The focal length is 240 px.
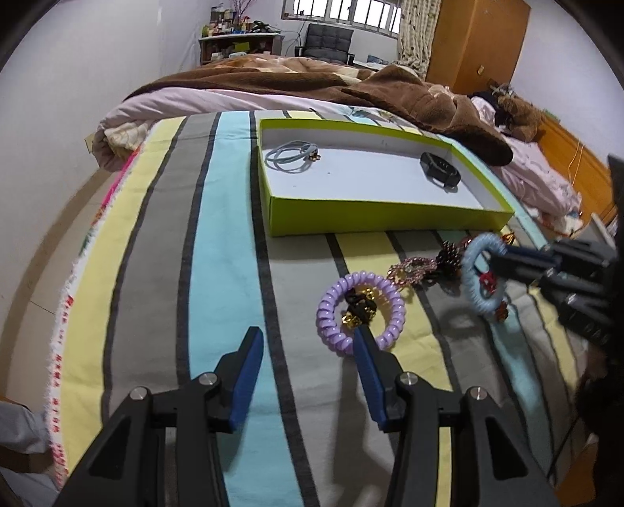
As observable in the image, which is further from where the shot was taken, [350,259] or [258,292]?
[350,259]

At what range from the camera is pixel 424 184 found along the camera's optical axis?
10.03 inches

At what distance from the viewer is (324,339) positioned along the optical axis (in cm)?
12.9

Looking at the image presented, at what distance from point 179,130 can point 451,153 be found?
15.39 inches

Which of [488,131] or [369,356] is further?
[488,131]

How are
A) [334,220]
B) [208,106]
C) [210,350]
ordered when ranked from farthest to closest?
1. [208,106]
2. [334,220]
3. [210,350]

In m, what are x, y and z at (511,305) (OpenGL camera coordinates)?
(0.184, -0.043, -0.164)

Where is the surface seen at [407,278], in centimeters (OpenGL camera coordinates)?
(6.7, -1.7, -16.1)

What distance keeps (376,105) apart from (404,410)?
688 millimetres

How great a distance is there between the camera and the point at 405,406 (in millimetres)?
59

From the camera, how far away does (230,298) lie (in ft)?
0.444

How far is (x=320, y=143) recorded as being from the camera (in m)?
0.268

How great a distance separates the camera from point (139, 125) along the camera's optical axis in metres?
0.421

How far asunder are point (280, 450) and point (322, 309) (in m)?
0.081

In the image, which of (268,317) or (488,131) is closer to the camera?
(268,317)

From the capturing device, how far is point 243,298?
0.449 ft

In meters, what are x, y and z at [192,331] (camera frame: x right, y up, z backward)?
(-0.066, -0.042, -0.118)

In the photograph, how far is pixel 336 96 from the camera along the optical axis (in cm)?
58.1

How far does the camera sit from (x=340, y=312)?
14.1cm

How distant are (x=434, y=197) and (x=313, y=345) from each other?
0.686 ft

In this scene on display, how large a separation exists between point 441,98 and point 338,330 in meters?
0.770

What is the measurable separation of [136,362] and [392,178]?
275 mm

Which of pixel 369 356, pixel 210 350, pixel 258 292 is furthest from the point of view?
pixel 258 292
